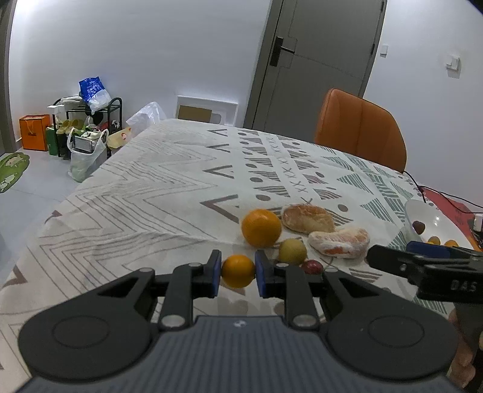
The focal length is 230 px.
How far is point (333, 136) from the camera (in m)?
0.683
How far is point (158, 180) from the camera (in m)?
0.266
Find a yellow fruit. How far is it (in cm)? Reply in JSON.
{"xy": [292, 251], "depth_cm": 19.3}
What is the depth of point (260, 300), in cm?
16.8
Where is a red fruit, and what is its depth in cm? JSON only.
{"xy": [312, 267], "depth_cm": 18.2}
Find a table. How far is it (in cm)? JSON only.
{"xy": [151, 193], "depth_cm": 24.2}
